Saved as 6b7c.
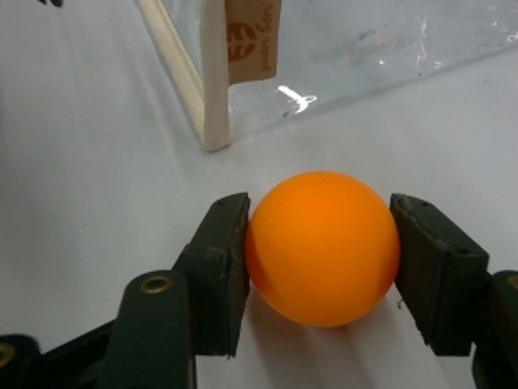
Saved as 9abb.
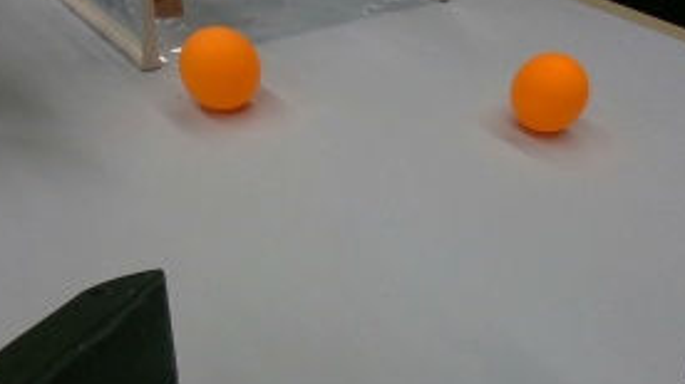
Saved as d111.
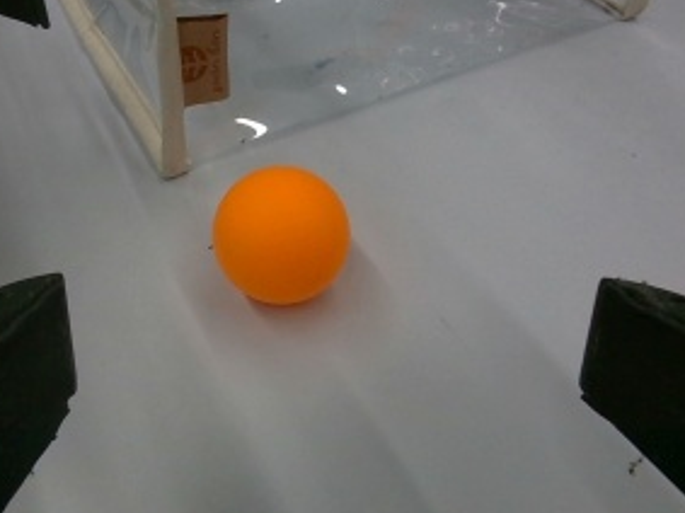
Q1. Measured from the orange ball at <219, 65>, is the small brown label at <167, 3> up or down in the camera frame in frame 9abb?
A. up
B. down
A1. A

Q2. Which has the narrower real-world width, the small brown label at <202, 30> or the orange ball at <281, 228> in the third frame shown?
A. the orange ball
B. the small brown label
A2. B

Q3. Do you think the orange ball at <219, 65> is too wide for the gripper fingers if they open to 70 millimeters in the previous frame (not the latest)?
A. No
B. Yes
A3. A

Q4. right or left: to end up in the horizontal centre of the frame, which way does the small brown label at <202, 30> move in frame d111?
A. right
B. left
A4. A

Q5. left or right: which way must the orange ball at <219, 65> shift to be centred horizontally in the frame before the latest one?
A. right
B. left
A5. A

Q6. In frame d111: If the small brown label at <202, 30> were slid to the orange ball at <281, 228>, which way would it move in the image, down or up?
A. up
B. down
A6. B

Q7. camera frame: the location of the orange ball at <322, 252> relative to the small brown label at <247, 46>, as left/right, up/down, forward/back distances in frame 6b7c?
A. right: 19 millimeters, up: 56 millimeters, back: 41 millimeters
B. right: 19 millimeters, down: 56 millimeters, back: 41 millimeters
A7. B

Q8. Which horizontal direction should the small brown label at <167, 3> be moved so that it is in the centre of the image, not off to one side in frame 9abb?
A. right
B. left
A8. A

